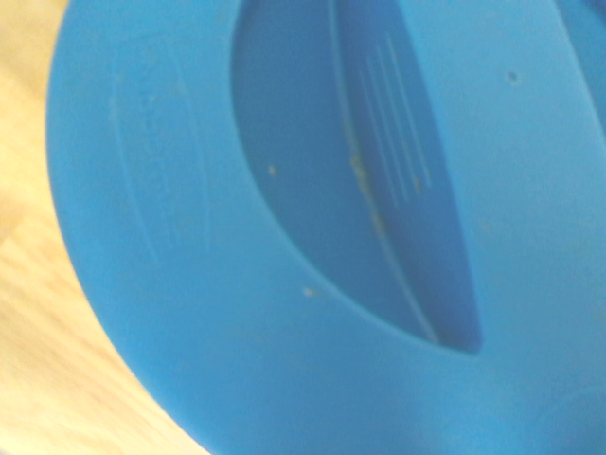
Estimate how far from the lens the spot at (45,45) is. Measure in m. 0.364 m
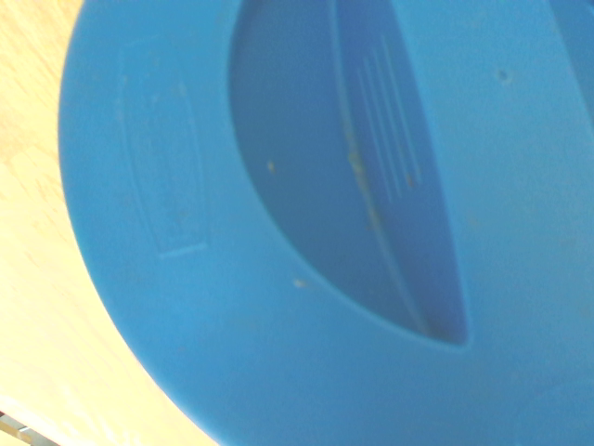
Estimate how far from the lens the spot at (45,67) is. Measure in m. 0.282 m
